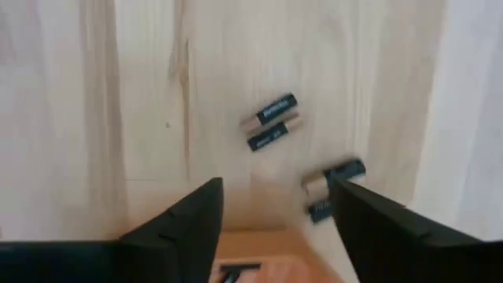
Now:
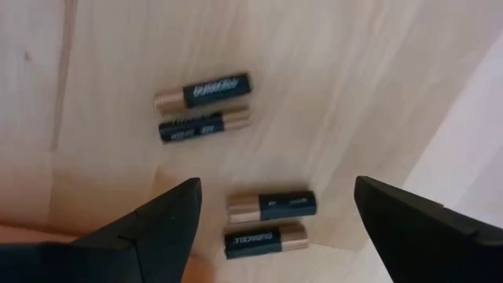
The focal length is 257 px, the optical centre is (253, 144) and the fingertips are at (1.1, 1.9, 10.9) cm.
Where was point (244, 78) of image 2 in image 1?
[291, 96]
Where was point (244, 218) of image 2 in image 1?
[316, 191]
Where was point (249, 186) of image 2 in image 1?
[313, 166]
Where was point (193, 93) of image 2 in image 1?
[264, 114]
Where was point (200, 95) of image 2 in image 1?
[268, 115]
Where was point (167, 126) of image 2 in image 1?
[252, 140]
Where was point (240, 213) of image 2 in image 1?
[313, 186]
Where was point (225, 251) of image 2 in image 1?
[312, 219]
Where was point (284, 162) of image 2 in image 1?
[333, 143]
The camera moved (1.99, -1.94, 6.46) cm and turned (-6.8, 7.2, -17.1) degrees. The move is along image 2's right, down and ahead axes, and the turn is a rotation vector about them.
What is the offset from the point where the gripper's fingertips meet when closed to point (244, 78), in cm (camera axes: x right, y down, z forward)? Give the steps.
In image 1: (291, 96)
Lens distortion: small
Without the rotation = (291, 96) rotated by (6.8, -7.2, 17.1) degrees = (277, 74)
Shift in x = 277 - 244 = 33 px
Pixels from centre = 277 - 253 = 24 px
Depth = (focal length · move right - pixels from centre · move ahead) / shift = (257 · 1.99 - 24 · 6.46) / 33 = (511.43 - 155.04) / 33 = 356.39 / 33 = 10.8 cm
Right of the camera = (x - centre x) · depth / focal length = (244 - 253) · 10.8 / 257 = -0.4 cm
Down from the camera = (y - centre y) · depth / focal length = (78 - 144) · 10.8 / 257 = -2.8 cm
From the fingertips = (right, down, depth) - fingertips = (-0.4, -2.8, 10.8) - (1.1, 1.9, 10.9) = (-1.5, -4.7, -0.1) cm
Is that point where the fingertips would close? no
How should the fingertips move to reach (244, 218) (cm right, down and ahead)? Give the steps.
In image 1: (316, 191)
Lens distortion: small
Without the rotation = (316, 191) rotated by (6.8, -7.2, 17.1) degrees = (271, 171)
Shift in y = 171 - 218 = -47 px
Pixels from centre = 171 - 144 = 27 px
Depth = (focal length · move down - pixels from centre · move ahead) / shift = (257 · (-1.94) - 27 · 6.46) / (-47) = (-498.58 - 174.42) / (-47) = -673 / (-47) = 14.3 cm
Right of the camera = (x - centre x) · depth / focal length = (244 - 253) · 14.3 / 257 = -0.5 cm
Down from the camera = (y - centre y) · depth / focal length = (218 - 144) · 14.3 / 257 = 4.1 cm
From the fingertips = (right, down, depth) - fingertips = (-0.5, 4.1, 14.3) - (1.1, 1.9, 10.9) = (-1.6, 2.2, 3.4) cm
Is that point where the fingertips would close? no
